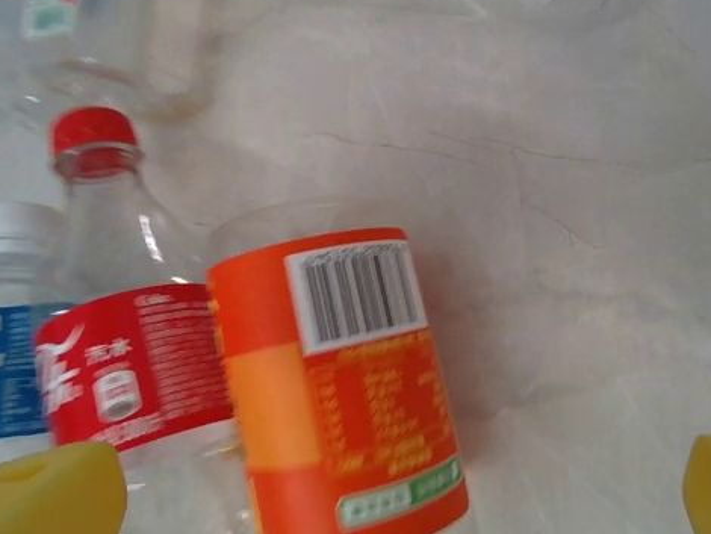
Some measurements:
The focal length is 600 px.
<question>whether the point at (611, 236) is farther from the viewer than the point at (434, 118)</question>
<answer>No.</answer>
<question>How far off is the point at (660, 271) from the point at (389, 253)? Use cm.</question>
<answer>7.7 cm.</answer>
<question>Pick the farther one: the point at (686, 325) or the point at (324, 27).</question>
<answer>The point at (324, 27).</answer>
<question>How much distance separates the camera from the point at (389, 253)? Use cm.</question>
<answer>14.8 cm.</answer>
<question>Say the depth of the point at (483, 516). Use cm.</question>
<answer>17.8 cm.</answer>
<question>Find the distance between the point at (324, 27) and the point at (611, 236). Use cm.</question>
<answer>13.2 cm.</answer>
<question>Give the depth of the point at (660, 271) relative to the camera. Use cm.</question>
<answer>16.0 cm.</answer>
